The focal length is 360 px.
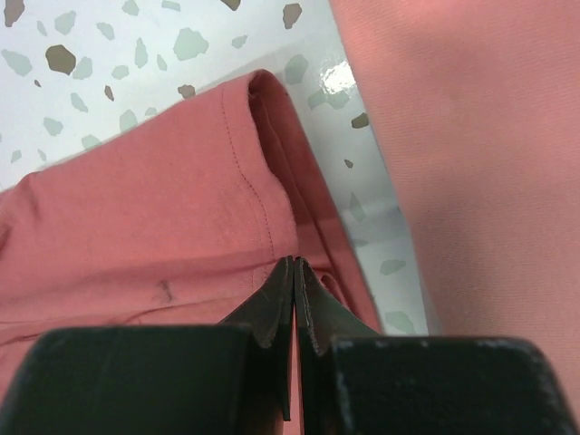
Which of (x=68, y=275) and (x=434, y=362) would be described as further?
(x=68, y=275)

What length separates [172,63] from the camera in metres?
0.186

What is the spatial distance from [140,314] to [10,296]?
11.7 cm

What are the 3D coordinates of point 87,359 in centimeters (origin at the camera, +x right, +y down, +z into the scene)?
(-1.9, 1.2, 3.2)

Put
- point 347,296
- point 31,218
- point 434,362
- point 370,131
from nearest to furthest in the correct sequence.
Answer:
1. point 434,362
2. point 370,131
3. point 347,296
4. point 31,218

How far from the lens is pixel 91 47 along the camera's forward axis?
196 millimetres

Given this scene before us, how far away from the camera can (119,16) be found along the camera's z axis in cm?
18.6

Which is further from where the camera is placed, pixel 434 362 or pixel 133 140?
pixel 133 140

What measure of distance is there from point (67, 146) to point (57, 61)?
0.162 feet

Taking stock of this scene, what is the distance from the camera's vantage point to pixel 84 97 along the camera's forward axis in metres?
0.208

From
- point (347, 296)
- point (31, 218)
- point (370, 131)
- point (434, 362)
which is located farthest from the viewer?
point (31, 218)

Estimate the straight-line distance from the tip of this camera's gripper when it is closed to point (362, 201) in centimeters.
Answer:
5.4

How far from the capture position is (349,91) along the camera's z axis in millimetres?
165

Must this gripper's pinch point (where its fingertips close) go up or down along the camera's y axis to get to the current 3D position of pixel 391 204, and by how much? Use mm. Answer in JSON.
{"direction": "up", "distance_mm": 27}

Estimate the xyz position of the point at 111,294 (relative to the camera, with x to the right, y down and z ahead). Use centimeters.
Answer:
(-12.9, 5.0, 24.6)

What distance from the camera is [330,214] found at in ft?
0.606

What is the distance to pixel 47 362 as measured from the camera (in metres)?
0.032

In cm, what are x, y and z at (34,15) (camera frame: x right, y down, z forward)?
(-14.9, -11.7, 20.0)

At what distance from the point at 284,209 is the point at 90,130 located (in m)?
0.134

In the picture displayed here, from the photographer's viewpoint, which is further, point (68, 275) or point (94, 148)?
point (68, 275)

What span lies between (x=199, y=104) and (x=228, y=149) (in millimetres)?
26

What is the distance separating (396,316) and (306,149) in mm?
102

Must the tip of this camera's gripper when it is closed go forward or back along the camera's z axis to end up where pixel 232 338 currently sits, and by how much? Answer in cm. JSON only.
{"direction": "back", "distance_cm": 11.5}

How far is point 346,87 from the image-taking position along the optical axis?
16.5 centimetres

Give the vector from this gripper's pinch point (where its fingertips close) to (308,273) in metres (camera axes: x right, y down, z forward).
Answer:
(0.005, -0.001, -0.028)

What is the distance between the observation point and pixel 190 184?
20.0 cm

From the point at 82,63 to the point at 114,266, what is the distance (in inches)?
4.99
